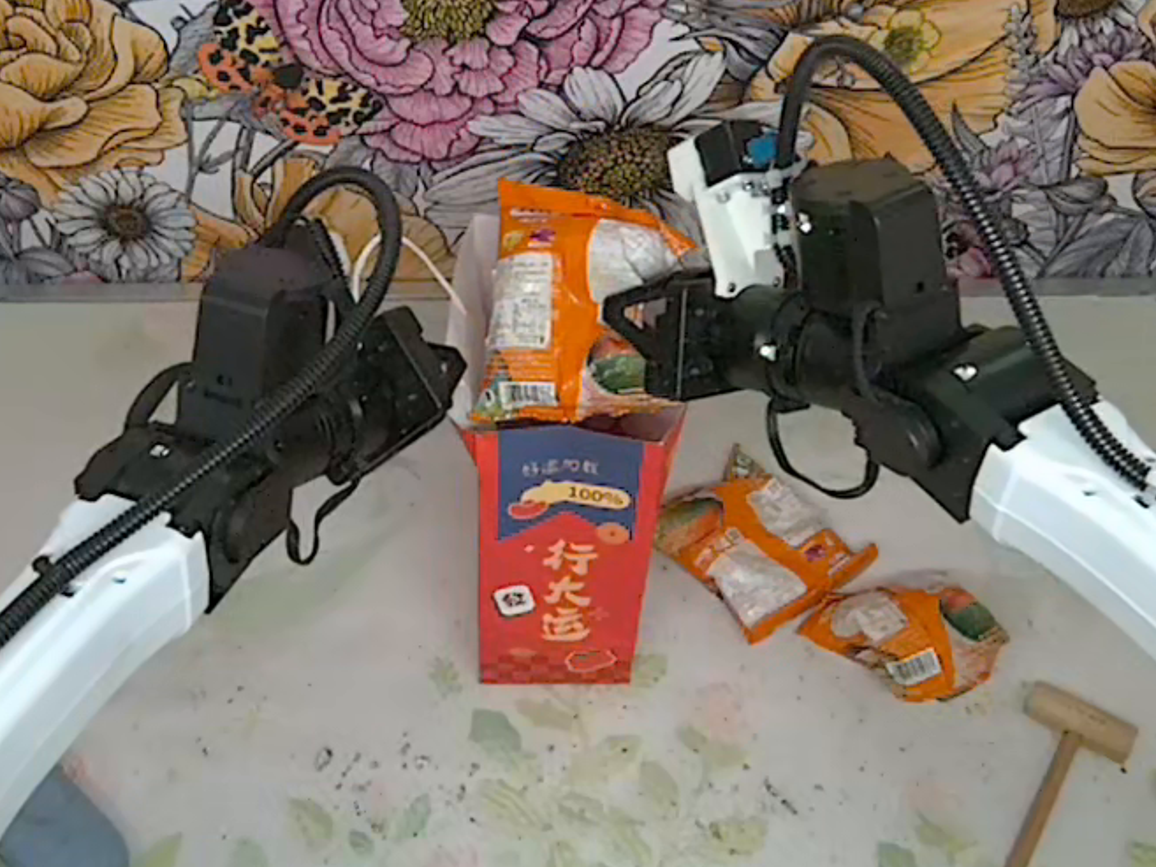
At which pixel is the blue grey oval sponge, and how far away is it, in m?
(76, 859), 0.879 m
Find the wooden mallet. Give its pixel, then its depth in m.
(1081, 723), 0.942 m
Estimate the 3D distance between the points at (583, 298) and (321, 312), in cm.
20.8
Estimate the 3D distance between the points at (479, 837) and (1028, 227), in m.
0.753
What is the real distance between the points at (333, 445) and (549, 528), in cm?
18.4
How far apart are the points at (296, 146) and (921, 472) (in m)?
0.715
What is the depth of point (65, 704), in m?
0.520
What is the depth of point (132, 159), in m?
1.166
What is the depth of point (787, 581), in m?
1.000
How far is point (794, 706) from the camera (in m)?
0.979
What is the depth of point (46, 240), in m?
1.236
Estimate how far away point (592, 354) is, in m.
0.802
